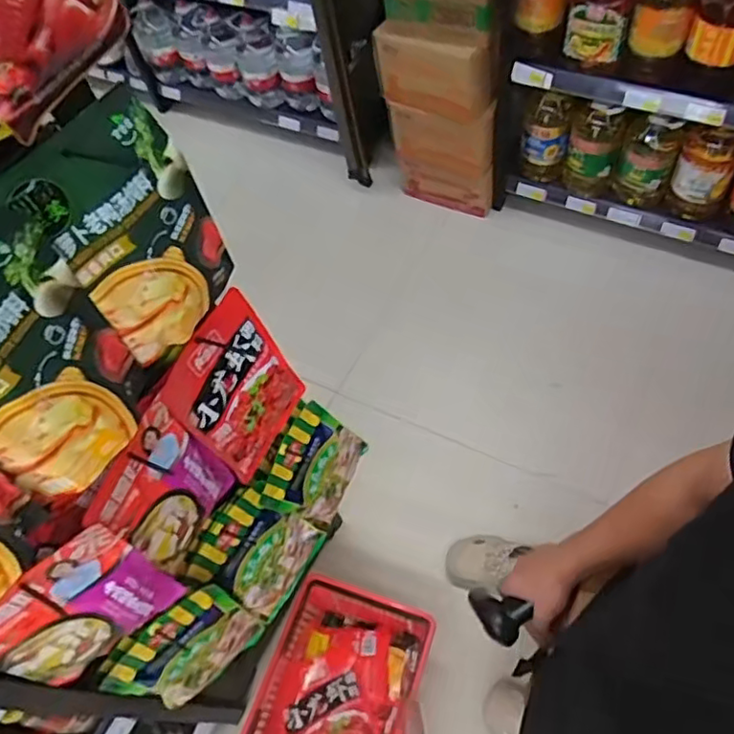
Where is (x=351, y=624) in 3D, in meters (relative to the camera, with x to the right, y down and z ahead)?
(-0.029, 0.564, 1.382)

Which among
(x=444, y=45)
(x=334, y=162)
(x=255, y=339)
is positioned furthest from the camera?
(x=334, y=162)

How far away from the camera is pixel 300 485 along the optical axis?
41.47 inches

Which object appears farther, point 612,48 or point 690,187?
point 690,187

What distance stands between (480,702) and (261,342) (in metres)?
0.965

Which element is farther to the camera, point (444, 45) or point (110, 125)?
point (444, 45)

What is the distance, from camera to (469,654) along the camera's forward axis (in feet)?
4.470

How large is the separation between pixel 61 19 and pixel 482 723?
140.7 centimetres

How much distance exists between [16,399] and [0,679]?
35.1 centimetres

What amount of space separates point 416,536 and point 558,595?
2.921ft

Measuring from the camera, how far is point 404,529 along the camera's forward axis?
1.552 m

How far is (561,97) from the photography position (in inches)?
61.66

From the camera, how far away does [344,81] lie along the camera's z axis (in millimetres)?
1831

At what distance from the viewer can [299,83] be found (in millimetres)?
2098

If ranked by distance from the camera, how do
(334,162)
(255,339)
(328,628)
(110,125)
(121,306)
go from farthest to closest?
(334,162), (328,628), (255,339), (121,306), (110,125)

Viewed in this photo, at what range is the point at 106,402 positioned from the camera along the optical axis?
621mm

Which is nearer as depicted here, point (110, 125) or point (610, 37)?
point (110, 125)

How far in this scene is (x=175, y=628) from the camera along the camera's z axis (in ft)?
2.990

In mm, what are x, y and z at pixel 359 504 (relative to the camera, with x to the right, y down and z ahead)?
(-15, 342, 1550)

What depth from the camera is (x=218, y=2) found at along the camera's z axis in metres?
1.883

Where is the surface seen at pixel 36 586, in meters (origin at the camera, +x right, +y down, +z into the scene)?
(-0.329, 0.218, 0.653)

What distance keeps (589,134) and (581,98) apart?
11.9cm

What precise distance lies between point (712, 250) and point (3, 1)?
172.9cm
